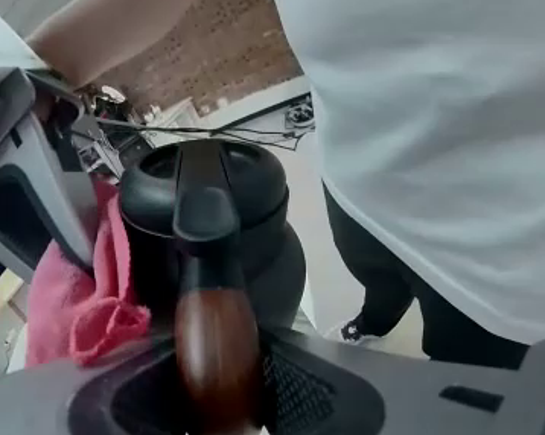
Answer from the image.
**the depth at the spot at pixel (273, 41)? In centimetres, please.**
About 279.8 centimetres from the camera.

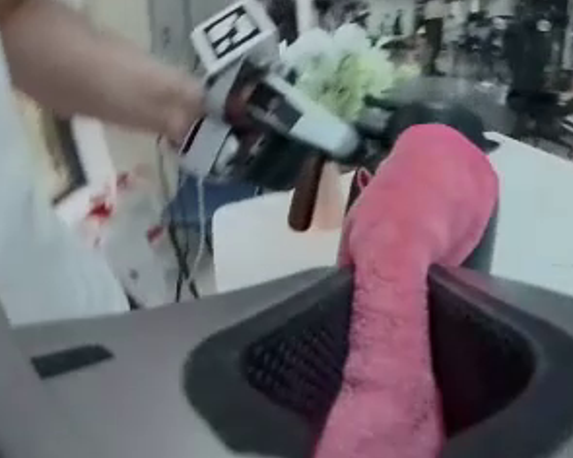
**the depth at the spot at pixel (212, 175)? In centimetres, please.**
About 30.2 centimetres from the camera.

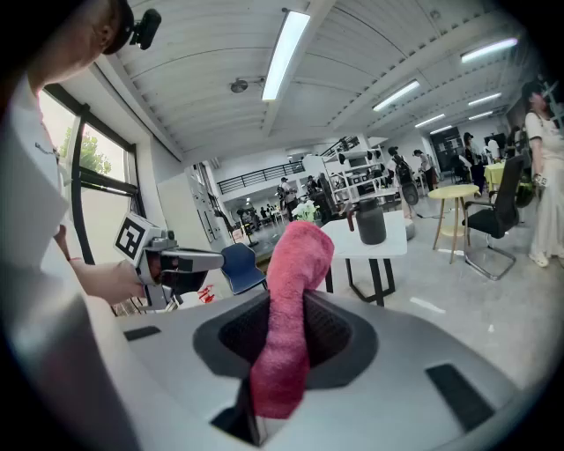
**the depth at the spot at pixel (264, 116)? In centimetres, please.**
About 224.3 centimetres from the camera.

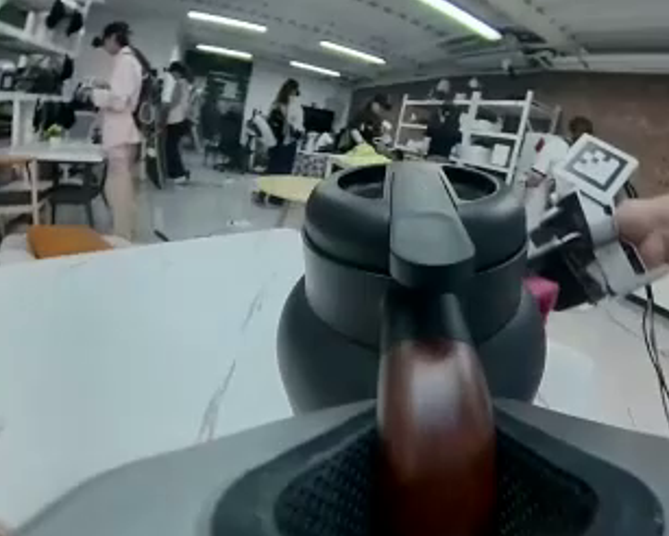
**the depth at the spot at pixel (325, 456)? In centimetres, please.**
About 8.2 centimetres from the camera.

